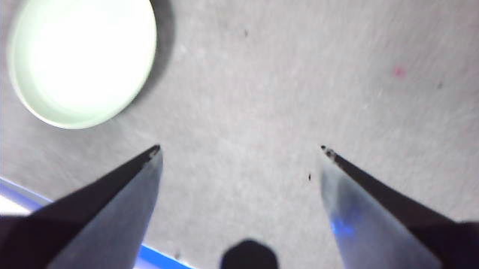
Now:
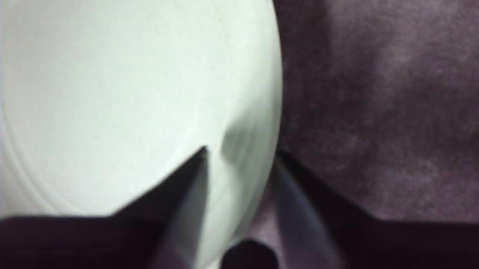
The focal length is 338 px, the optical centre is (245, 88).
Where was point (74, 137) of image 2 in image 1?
[80, 70]
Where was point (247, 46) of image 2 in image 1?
[146, 21]
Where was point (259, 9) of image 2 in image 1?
[149, 9]
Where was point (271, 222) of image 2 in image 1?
[159, 82]
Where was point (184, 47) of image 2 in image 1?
[125, 26]
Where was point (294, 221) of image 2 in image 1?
on the gripper
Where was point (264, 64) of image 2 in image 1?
[151, 25]
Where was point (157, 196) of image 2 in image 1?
on the gripper
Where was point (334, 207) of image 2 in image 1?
on the gripper
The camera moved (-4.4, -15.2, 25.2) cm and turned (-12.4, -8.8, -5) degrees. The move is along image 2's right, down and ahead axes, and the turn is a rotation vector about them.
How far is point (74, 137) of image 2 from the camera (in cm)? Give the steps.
Match in image 1: (80, 70)
Lens distortion: small
Corrected for the turn = (80, 70) rotated by (12.4, 8.8, 5) degrees = (141, -14)
Shift in y = -14 - 137 = -151 px
Pixels from centre = -14 - 88 = -102 px
Depth = (focal length * move down - pixels from centre * move ahead) / shift = (338 * (-15.2) - (-102) * 25.2) / (-151) = (-5137.6 - (-2570.4)) / (-151) = -2567.2 / (-151) = 17.0 cm
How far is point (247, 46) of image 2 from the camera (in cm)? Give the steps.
Match in image 1: (146, 21)
Lens distortion: small
Corrected for the turn = (146, 21) rotated by (12.4, 8.8, 5) degrees = (205, -63)
Shift in y = -63 - 46 = -109 px
Pixels from centre = -63 - 88 = -151 px
Depth = (focal length * move down - pixels from centre * move ahead) / shift = (338 * (-15.2) - (-151) * 25.2) / (-109) = (-5137.6 - (-3805.2)) / (-109) = -1332.4 / (-109) = 12.2 cm
